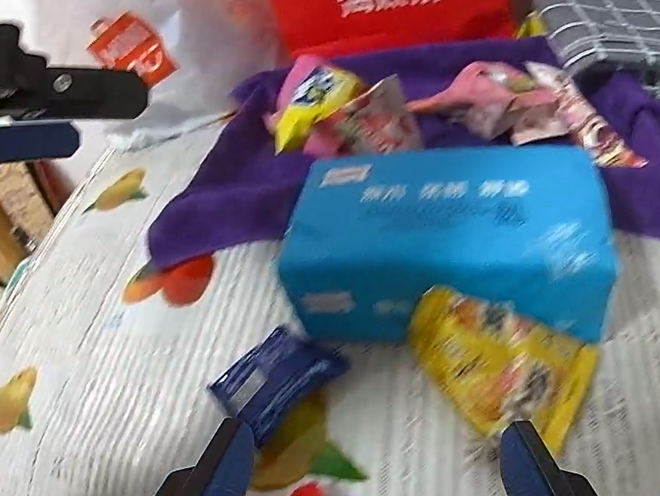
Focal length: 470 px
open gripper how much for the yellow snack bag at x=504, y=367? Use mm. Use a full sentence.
In reality, the yellow snack bag at x=504, y=367 is 47 mm wide.
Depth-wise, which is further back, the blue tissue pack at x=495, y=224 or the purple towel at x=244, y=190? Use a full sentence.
Of the blue tissue pack at x=495, y=224 and the purple towel at x=244, y=190, the one farther from the camera is the purple towel.
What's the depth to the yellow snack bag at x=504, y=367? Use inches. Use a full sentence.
From the viewpoint of this photo, the yellow snack bag at x=504, y=367 is 7 in away.
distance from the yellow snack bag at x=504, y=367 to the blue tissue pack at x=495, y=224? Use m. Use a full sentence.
Taking depth into account, the yellow snack bag at x=504, y=367 and the blue tissue pack at x=495, y=224 are 0.06 m apart.
